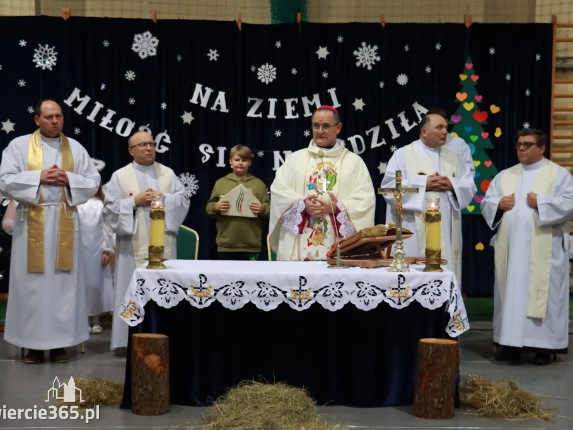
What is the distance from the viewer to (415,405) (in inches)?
141

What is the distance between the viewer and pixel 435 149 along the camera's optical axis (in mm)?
5590

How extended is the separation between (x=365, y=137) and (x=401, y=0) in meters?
2.41

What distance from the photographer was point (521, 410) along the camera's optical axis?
3775 mm

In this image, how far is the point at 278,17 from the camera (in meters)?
8.87

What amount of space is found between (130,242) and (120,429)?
2.28 metres

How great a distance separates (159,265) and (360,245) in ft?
3.51

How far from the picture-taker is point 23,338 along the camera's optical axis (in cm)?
503

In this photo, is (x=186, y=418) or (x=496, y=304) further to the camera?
(x=496, y=304)

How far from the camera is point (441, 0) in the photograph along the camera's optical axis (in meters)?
9.19

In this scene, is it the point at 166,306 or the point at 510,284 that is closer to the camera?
the point at 166,306

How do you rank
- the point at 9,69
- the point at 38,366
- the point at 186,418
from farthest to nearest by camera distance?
the point at 9,69
the point at 38,366
the point at 186,418

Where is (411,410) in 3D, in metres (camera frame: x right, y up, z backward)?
(0.64, -1.00, -3.69)

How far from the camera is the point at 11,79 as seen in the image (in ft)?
24.5

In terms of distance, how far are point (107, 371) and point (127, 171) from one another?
1602 mm

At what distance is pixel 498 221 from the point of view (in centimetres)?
556

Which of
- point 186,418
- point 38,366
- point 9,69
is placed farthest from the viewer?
point 9,69

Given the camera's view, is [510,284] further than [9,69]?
No

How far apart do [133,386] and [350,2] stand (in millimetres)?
6748

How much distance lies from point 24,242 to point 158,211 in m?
1.71

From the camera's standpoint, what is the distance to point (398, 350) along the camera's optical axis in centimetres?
374

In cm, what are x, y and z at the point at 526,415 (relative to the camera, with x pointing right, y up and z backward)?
(124, -103, -372)

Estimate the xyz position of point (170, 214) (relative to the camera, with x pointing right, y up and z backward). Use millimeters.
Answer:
(-880, 2, -5462)
